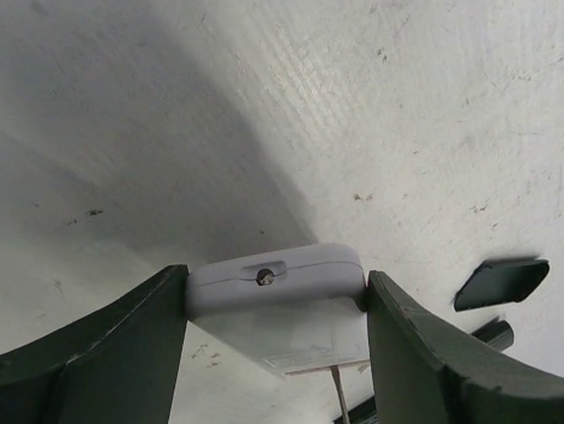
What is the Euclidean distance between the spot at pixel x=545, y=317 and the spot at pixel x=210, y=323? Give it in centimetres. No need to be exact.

37 centimetres.

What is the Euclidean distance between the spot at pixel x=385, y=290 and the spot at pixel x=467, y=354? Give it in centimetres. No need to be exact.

4 centimetres.

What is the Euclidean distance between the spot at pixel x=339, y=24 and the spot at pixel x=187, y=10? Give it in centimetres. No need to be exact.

4 centimetres.

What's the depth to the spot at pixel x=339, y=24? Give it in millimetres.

134 millimetres.

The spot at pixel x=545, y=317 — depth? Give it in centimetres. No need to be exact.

40 centimetres.

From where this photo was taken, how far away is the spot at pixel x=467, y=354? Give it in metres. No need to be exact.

0.08 metres.

